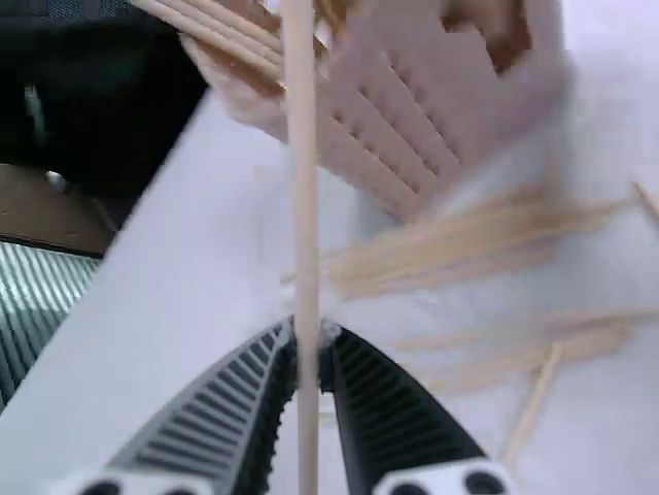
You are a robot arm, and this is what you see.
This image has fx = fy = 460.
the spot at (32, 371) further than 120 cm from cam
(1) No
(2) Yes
(1) No

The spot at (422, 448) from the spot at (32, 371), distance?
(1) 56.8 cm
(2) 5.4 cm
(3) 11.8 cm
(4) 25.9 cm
(1) 56.8 cm

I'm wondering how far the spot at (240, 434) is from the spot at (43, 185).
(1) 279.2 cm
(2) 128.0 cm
(2) 128.0 cm

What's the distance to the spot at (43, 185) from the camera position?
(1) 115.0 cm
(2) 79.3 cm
(1) 115.0 cm

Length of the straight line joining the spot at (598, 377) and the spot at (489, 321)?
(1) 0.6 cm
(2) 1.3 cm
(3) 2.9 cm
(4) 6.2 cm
(4) 6.2 cm

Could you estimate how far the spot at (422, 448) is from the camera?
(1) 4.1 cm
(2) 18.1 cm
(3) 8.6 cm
(3) 8.6 cm

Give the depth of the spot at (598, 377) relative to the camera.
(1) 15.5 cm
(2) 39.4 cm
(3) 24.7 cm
(3) 24.7 cm

